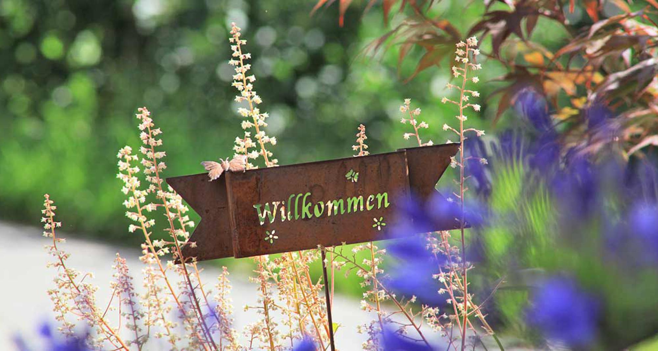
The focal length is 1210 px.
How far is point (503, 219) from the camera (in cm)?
156.4
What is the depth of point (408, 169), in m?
1.44
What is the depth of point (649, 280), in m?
1.35
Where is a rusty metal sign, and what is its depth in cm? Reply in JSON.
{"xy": [308, 201], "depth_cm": 141.1}
